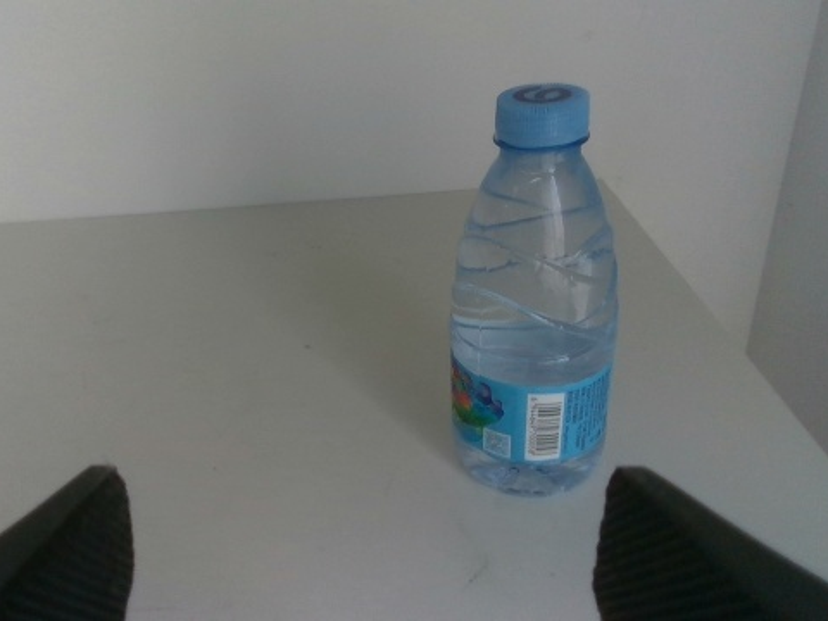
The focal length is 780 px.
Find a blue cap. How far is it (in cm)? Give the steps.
Location: (542, 112)
Edge pixels: (497, 115), (587, 115)
Size in pixels = 587 - 497 = 90 px
Physical size ≈ 3.0 cm
Depth = focal length · physical size / size in pixels = 780 · 3.0 / 90 = 26.0 cm
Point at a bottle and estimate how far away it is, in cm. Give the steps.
Location: (535, 285)
Edge pixels: (533, 85), (533, 494)
Size in pixels = 494 - 85 = 409 px
Physical size ≈ 16.9 cm
Depth = focal length · physical size / size in pixels = 780 · 16.9 / 409 = 32.2 cm
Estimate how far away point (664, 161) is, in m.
0.618
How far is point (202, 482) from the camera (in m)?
0.364
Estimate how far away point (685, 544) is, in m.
0.092
